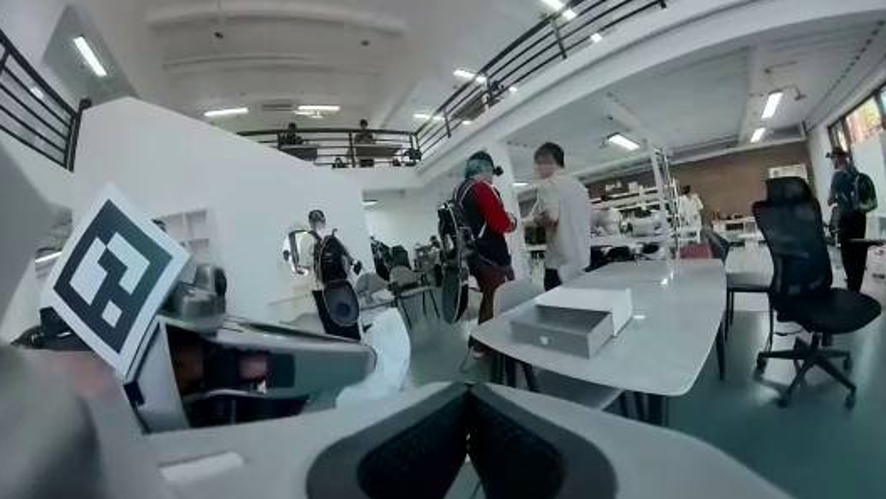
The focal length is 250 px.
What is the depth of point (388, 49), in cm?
472.0
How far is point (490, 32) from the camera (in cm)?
385.4
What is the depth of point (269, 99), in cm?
482.5
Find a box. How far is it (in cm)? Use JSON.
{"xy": [569, 333], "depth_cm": 52.8}
